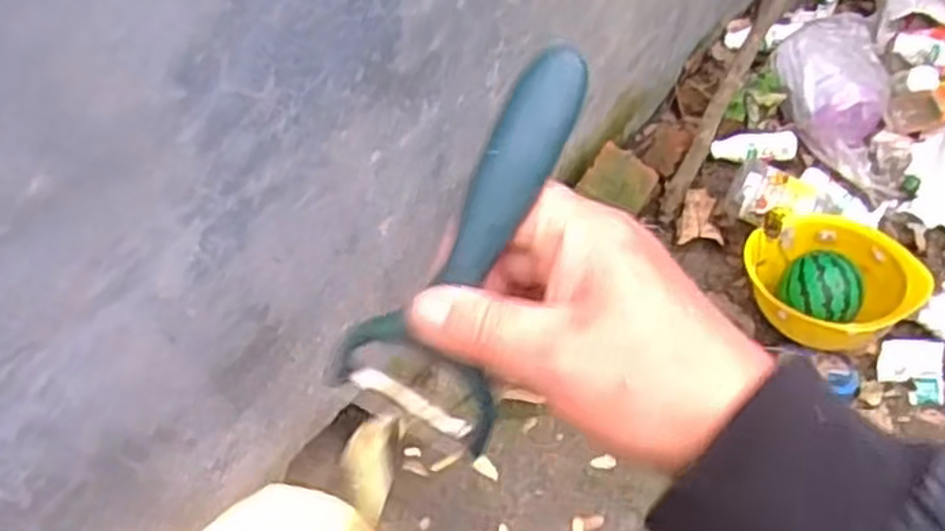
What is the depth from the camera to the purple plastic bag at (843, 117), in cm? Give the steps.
Edge pixels: (813, 19), (875, 197)
Actual size parallel to the image plane ≈ 32.0 cm
Size in the image = √((875 − 813)² + (197 − 19)²) = 188 px
Focal length ≈ 880 px
Distance from the camera = focal length × actual size ÷ size in the image = 880 × 32.0 ÷ 188 = 149.8 cm
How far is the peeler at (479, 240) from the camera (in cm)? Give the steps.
Edge pixels: (569, 47), (474, 459)
Actual size parallel to the image plane ≈ 13.9 cm
Size in the image = √((569 − 474)² + (459 − 47)²) = 423 px
Distance from the camera = focal length × actual size ÷ size in the image = 880 × 13.9 ÷ 423 = 28.9 cm
